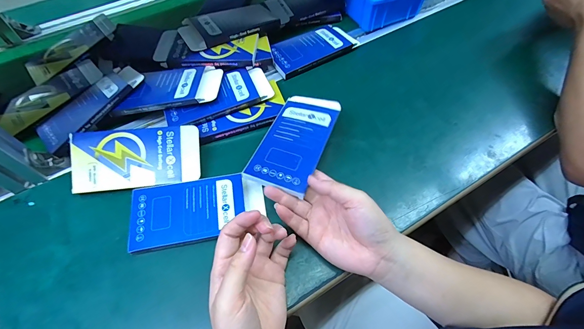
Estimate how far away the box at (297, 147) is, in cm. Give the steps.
Opposite edges: (310, 97), (272, 186)
Real size: about 12.4 cm
Size in pixels = sqrt((310 - 272)^2 + (186 - 97)^2) = 97 px
Focal length: about 290 px
Depth = focal length * real size / size in pixels = 290 * 12.4 / 97 = 37.1 cm
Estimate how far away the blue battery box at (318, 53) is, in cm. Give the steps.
Opposite edges: (275, 67), (354, 39)
Real size: about 14.6 cm
Size in pixels = sqrt((354 - 275)^2 + (67 - 39)^2) = 84 px
Depth = focal length * real size / size in pixels = 290 * 14.6 / 84 = 50.4 cm
